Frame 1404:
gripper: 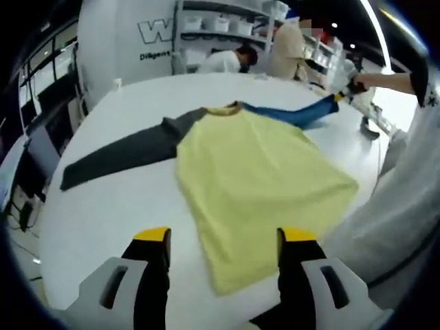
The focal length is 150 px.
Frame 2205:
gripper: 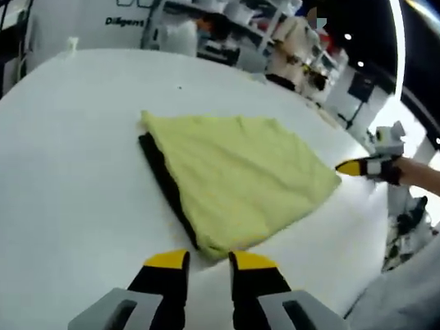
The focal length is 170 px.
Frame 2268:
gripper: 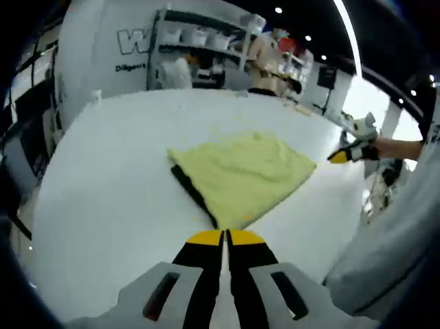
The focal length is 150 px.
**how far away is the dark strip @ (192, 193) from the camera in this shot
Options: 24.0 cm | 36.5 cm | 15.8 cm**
24.0 cm

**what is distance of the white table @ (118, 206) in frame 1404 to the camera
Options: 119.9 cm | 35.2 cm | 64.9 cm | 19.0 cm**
19.0 cm

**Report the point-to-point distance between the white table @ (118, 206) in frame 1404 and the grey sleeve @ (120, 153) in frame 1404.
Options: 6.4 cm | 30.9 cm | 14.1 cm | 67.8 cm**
14.1 cm

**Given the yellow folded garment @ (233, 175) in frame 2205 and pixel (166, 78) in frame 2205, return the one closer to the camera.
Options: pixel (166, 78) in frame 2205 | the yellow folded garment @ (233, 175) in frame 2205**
the yellow folded garment @ (233, 175) in frame 2205

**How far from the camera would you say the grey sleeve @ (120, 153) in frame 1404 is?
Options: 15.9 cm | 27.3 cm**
27.3 cm

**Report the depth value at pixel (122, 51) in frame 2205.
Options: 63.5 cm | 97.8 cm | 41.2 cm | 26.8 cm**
63.5 cm

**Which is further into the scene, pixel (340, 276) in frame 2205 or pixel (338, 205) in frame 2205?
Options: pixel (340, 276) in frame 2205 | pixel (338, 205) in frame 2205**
pixel (338, 205) in frame 2205

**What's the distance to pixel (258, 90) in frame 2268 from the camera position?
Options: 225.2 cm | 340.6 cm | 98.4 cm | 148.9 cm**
148.9 cm

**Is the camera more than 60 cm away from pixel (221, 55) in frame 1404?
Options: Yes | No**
Yes

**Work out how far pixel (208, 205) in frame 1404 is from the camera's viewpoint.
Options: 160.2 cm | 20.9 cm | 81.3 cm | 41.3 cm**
20.9 cm

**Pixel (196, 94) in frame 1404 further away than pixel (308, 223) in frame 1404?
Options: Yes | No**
Yes

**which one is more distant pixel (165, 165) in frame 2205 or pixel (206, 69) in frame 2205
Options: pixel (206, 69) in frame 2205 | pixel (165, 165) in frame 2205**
pixel (206, 69) in frame 2205

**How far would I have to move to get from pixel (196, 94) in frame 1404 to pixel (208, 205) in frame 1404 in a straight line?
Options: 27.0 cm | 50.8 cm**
50.8 cm

